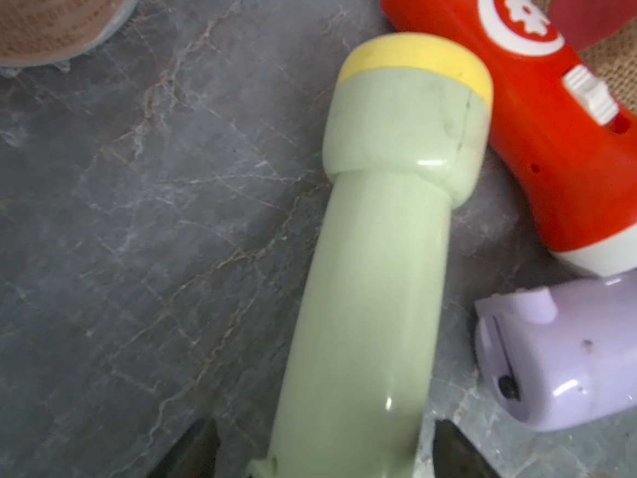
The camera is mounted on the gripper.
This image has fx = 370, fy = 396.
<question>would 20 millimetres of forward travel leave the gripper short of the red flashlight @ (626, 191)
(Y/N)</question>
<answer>Y.</answer>
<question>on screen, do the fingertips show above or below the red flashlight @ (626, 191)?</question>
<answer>Below.</answer>
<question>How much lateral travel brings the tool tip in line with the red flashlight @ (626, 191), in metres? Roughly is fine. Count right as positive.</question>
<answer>0.09</answer>
